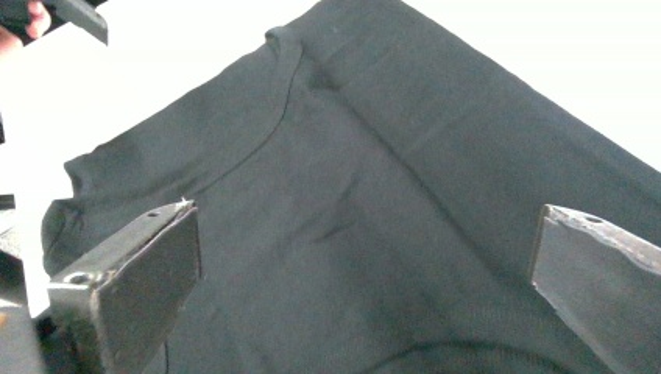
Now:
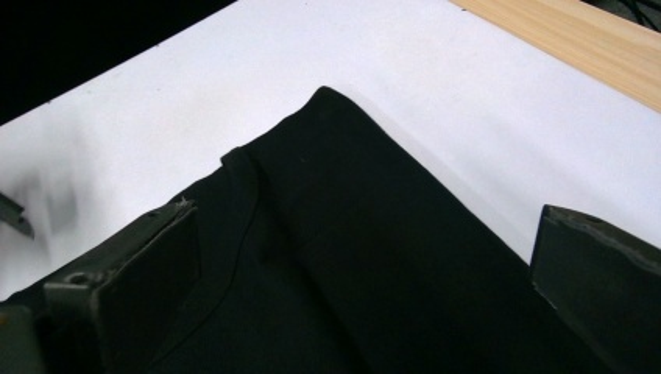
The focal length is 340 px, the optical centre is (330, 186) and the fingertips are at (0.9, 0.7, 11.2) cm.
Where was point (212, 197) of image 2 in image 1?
[260, 62]
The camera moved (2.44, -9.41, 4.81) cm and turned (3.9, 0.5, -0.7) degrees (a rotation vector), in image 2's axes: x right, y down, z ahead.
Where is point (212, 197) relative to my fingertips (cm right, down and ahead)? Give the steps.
In image 1: (260, 62)
Lens distortion: small
Without the rotation = (260, 62) rotated by (-3.9, -0.5, 0.7) degrees = (260, 87)
Disparity in y = 87 - 197 = -110 px
Pixels from centre = 87 - 186 = -99 px
Depth = (focal length * move down - pixels from centre * move ahead) / disparity = (340 * (-9.41) - (-99) * 4.81) / (-110) = (-3199.4 - (-476.19)) / (-110) = -2723.21 / (-110) = 24.8 cm
Right of the camera = (x - centre x) * depth / focal length = (212 - 330) * 24.8 / 340 = -8.6 cm
Down from the camera = (y - centre y) * depth / focal length = (197 - 186) * 24.8 / 340 = 0.8 cm
From the fingertips = (right, down, depth) - fingertips = (-8.6, 0.8, 24.8) - (0.9, 0.7, 11.2) = (-9.5, 0.1, 13.6) cm
Between the fingers? no
